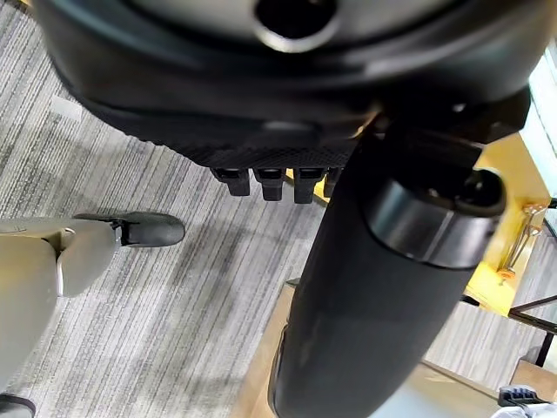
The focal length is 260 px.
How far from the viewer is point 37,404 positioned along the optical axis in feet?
1.589

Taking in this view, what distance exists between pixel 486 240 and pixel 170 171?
55.0 centimetres

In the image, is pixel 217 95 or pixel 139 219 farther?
pixel 139 219

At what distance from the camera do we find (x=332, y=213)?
7.6 centimetres

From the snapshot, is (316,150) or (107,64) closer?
(107,64)

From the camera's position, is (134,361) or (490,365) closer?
(134,361)

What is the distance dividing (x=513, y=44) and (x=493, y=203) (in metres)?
0.037

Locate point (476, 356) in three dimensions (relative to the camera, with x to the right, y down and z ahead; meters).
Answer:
(0.971, 0.728, 1.399)

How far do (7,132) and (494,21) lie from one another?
62.2cm

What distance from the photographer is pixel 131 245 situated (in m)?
0.504

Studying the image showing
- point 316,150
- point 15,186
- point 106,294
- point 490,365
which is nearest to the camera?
point 316,150

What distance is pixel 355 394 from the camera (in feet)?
0.311

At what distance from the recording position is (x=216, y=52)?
46 mm

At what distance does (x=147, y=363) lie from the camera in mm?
561

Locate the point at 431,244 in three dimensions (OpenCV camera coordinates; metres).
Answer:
(0.033, 0.006, 0.063)

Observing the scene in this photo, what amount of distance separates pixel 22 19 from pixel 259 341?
2.526 feet

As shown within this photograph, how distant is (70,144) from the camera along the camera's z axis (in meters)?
0.453

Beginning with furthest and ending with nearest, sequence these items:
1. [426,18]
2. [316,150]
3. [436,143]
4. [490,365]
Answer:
[490,365] > [316,150] > [436,143] > [426,18]

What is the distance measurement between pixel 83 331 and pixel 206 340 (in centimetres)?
23.6

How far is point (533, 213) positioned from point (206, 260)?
1025 mm

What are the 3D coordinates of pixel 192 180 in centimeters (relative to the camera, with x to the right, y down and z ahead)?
(-20.4, -7.8, 54.5)

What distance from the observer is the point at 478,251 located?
0.065m

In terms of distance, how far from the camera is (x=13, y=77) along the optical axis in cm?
41.0
